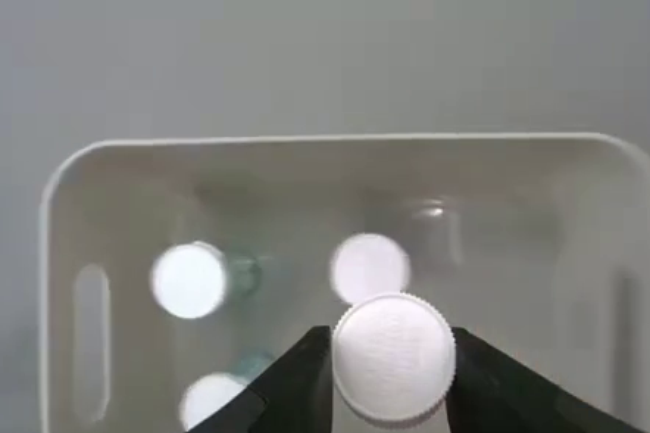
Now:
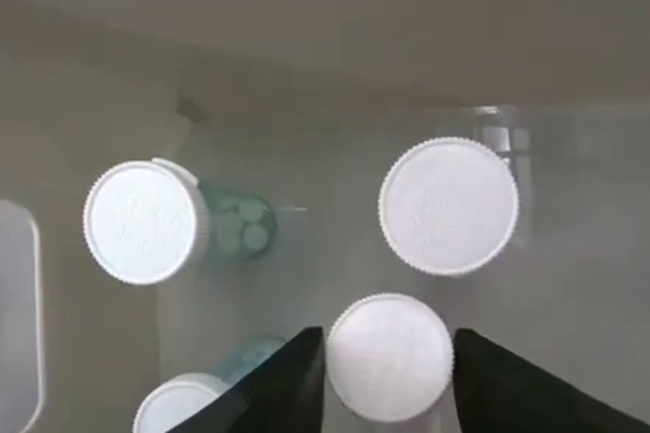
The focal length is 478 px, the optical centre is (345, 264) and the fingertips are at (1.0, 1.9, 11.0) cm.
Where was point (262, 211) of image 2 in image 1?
[251, 263]
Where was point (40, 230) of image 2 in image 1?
[109, 282]
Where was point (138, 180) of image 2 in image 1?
[186, 255]
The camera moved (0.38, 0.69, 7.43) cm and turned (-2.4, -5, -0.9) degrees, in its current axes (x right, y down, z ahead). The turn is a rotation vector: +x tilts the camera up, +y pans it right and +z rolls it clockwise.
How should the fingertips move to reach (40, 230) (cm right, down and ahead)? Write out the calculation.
In image 1: (109, 282)
Lens distortion: small
Corrected for the turn = (109, 282) rotated by (2.4, 5, 0.9) degrees = (159, 258)
Parallax in x = 159 - 40 = 119 px
Pixels from centre = 159 - 345 = -186 px
Depth = (focal length * move right - pixels from centre * move ahead) / parallax = (478 * 0.38 - (-186) * 7.43) / 119 = (181.64 - (-1381.98)) / 119 = 1563.62 / 119 = 13.1 cm
Right of the camera ≈ -8.5 cm
Down from the camera ≈ -1.0 cm
Offset = (right, down, depth) - fingertips = (-8.5, -1.0, 13.1) - (1.0, 1.9, 11.0) = (-9.5, -2.9, 2.1) cm
Between the fingers? no
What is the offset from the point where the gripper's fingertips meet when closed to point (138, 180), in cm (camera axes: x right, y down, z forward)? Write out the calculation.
In image 1: (186, 255)
Lens distortion: small
Corrected for the turn = (186, 255) rotated by (2.4, 5, 0.9) degrees = (231, 233)
Parallax in x = 231 - 138 = 93 px
Pixels from centre = 231 - 345 = -114 px
Depth = (focal length * move right - pixels from centre * move ahead) / parallax = (478 * 0.38 - (-114) * 7.43) / 93 = (181.64 - (-847.02)) / 93 = 1028.66 / 93 = 11.1 cm
Right of the camera = (x - centre x) * depth / focal length = (138 - 345) * 11.1 / 478 = -4.8 cm
Down from the camera = (y - centre y) * depth / focal length = (180 - 264) * 11.1 / 478 = -2.0 cm
Offset = (right, down, depth) - fingertips = (-4.8, -2.0, 11.1) - (1.0, 1.9, 11.0) = (-5.8, -3.9, 0.1) cm
Between the fingers? no
